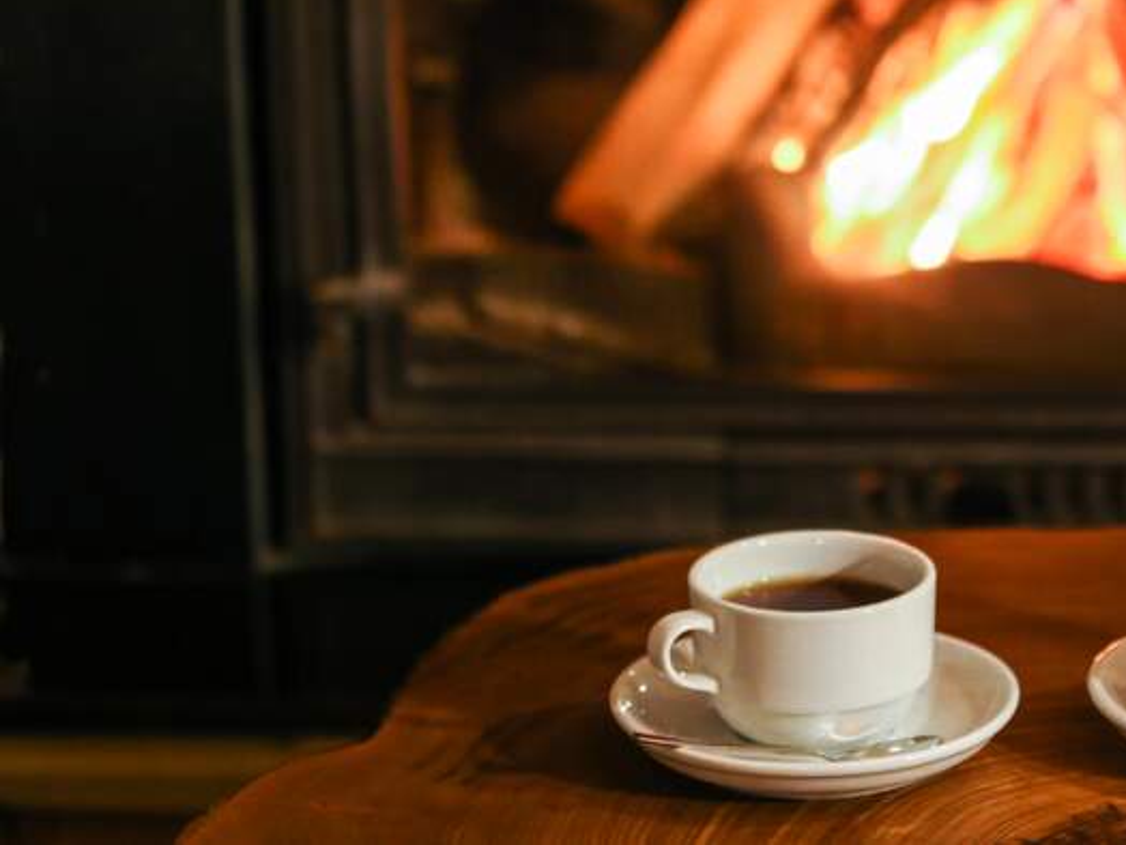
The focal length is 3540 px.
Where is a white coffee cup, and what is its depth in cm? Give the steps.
Pixel: (804, 646)
Endpoints: (650, 648), (935, 633)
Span in pixels = √((935 − 650)² + (648 − 633)²) = 285 px
True span ≈ 9.7 cm
Depth = focal length × true span ÷ span in pixels = 3540 × 9.7 ÷ 285 = 120.5 cm
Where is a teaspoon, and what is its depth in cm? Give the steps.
Pixel: (802, 751)
Endpoints: (637, 740), (940, 745)
Span in pixels = √((940 − 637)² + (745 − 740)²) = 303 px
True span ≈ 10.3 cm
Depth = focal length × true span ÷ span in pixels = 3540 × 10.3 ÷ 303 = 120.3 cm
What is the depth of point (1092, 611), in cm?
139.8
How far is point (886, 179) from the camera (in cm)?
192.2
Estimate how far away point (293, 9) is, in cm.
184.3
